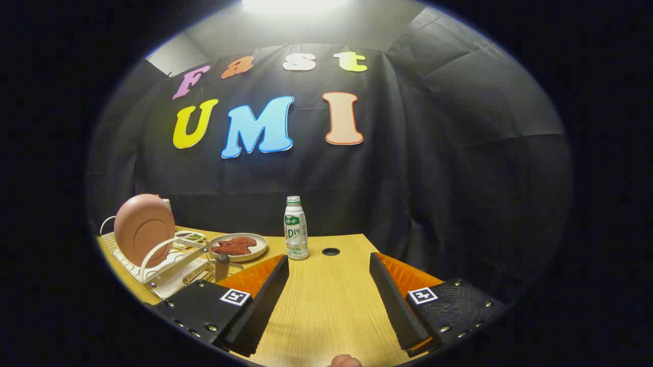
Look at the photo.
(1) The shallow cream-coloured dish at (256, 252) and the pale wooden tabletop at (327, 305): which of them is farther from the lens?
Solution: I'd go with the shallow cream-coloured dish.
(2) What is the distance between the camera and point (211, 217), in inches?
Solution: Approximately 23.3 in.
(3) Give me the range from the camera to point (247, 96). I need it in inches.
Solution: It's 23.8 in away.
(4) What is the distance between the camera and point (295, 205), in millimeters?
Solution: It's roughly 412 mm from the lens.
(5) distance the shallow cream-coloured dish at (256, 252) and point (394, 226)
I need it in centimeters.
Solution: My estimate is 57.6 cm.
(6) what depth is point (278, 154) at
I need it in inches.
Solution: 24.3 in, roughly.
